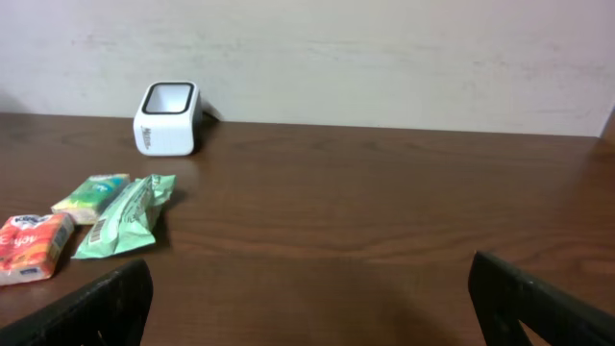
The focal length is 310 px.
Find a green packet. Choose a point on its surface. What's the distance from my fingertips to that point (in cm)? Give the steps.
Where the fingertips would meet: pixel (303, 286), depth ~ 9.5 cm
Green packet: pixel (120, 232), depth ~ 29.8 cm
Forward = object depth - fingertip depth = 29.8 - 9.5 = 20.3 cm
Right of the fingertips ~ -17.7 cm
Down from the fingertips ~ 2.3 cm
Straight-line distance = sqrt(forward**2 + right**2 + down**2) = sqrt(20.3**2 + (-17.7)**2 + 2.3**2) = 27.0 cm
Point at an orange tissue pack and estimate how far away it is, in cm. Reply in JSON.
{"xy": [35, 234], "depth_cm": 29.6}
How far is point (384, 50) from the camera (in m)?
0.540
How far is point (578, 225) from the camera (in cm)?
37.1
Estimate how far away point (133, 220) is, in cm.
30.1
